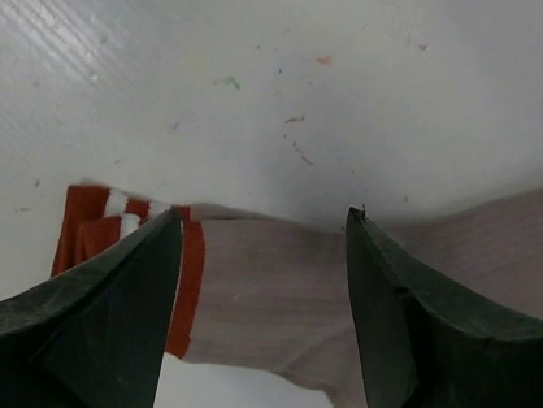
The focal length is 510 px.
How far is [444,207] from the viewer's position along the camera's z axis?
0.764 ft

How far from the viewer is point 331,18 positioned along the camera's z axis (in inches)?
7.87

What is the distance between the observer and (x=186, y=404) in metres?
0.27

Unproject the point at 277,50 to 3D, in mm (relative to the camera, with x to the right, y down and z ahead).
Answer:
(2, -63, 203)

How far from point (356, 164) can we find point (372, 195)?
17 mm

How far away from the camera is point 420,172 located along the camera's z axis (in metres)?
0.23

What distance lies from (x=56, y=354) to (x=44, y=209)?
6.68 inches

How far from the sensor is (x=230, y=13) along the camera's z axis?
0.648ft

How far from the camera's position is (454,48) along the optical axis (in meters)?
0.21

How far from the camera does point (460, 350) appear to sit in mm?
53

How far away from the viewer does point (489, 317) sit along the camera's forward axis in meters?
0.07

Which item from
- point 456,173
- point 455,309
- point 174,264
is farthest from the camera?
point 456,173

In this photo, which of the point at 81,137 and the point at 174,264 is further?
the point at 81,137

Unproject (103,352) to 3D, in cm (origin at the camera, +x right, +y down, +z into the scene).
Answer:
(-2.8, 2.5, 8.9)

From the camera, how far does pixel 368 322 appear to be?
111 millimetres

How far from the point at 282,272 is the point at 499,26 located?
0.14 metres

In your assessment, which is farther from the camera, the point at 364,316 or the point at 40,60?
the point at 40,60

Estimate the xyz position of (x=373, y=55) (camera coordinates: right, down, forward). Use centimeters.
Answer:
(4.2, -6.1, 20.6)

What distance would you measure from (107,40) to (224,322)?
5.41 inches

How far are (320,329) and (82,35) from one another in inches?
6.69

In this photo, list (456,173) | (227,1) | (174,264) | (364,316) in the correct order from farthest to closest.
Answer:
(456,173) → (227,1) → (174,264) → (364,316)

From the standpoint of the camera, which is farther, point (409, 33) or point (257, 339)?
point (257, 339)

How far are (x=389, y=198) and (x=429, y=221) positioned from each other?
0.91 inches
